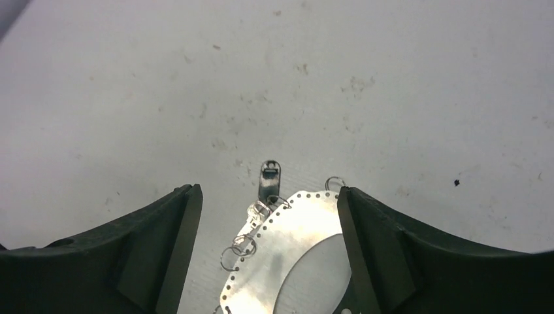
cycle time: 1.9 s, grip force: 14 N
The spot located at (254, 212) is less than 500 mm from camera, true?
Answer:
yes
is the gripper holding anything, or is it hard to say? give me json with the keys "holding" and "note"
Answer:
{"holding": null, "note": "the jaws are open with nothing clearly gripped between them"}
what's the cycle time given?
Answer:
1.9 s
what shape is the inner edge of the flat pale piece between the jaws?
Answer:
its inner edge is a curved arc.
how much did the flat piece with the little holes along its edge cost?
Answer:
can't tell from the photo
